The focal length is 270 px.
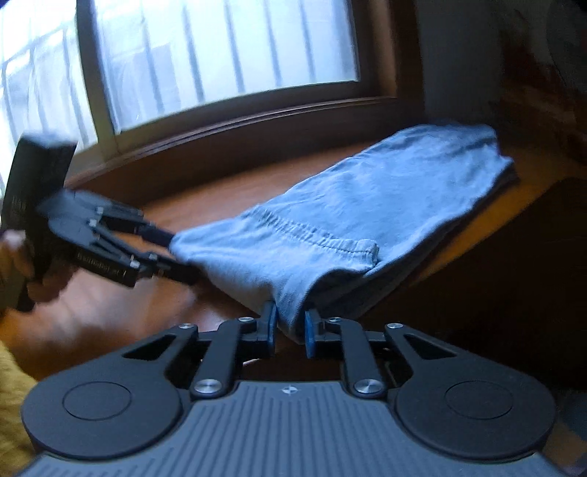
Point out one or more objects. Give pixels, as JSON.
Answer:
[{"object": "window", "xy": [228, 55]}]

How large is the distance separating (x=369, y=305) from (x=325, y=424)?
0.143m

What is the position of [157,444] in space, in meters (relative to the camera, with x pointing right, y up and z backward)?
(-0.026, -0.037, -0.037)

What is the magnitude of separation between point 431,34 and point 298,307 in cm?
90.6

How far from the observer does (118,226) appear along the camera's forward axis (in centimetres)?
21.1

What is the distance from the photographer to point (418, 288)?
0.205 meters

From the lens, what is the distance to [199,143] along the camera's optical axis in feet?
1.350

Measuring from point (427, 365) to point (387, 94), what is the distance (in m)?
0.748

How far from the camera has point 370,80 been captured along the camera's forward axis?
0.630m

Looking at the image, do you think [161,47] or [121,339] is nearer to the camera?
[121,339]

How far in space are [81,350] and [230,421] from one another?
233mm

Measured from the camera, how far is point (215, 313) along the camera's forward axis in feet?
0.683

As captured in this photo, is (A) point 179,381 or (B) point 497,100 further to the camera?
(B) point 497,100

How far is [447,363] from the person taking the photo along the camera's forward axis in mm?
62

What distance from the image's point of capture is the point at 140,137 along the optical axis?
1.469 feet

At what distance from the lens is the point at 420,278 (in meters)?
0.204

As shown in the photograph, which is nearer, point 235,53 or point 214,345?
point 214,345

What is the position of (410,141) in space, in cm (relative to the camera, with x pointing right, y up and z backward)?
(23.4, 22.4, -50.4)
